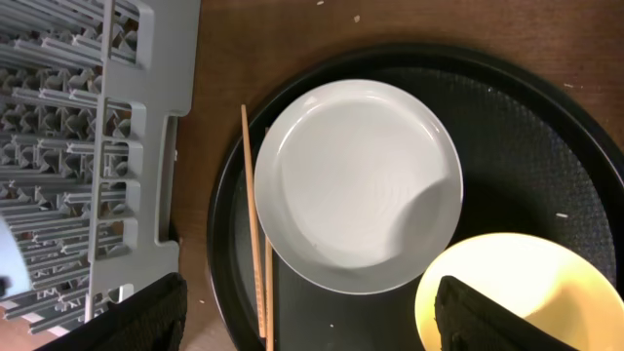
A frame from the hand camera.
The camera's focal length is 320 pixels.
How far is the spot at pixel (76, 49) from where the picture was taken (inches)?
14.4
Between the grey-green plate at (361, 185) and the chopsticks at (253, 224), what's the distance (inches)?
4.6
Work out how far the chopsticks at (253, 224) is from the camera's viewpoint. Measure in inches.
12.7
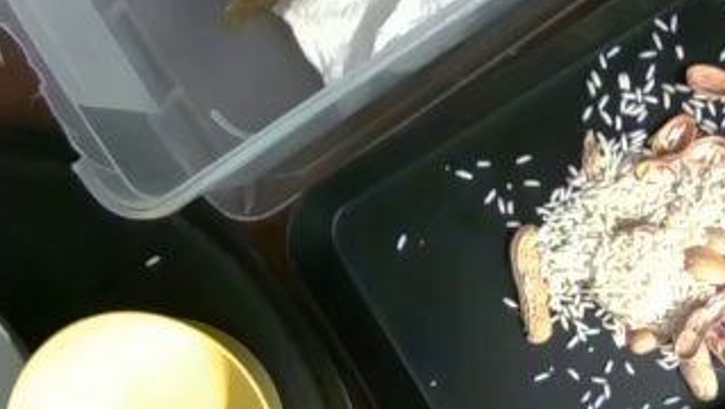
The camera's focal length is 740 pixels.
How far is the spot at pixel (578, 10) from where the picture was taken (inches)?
11.9
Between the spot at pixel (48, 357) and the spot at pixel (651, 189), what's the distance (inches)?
10.0
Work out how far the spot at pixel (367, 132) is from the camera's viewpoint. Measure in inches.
12.5
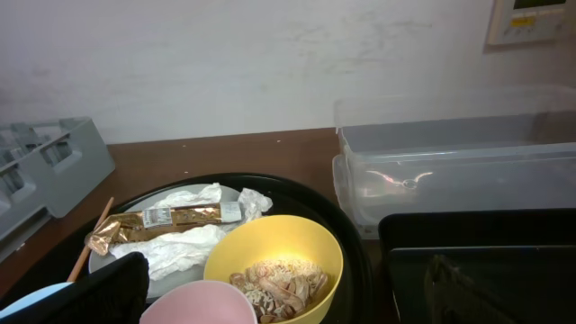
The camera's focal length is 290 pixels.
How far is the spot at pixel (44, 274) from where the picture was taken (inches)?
12.7
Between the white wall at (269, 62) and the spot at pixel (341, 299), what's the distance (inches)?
17.5
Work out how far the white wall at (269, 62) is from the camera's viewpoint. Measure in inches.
22.3
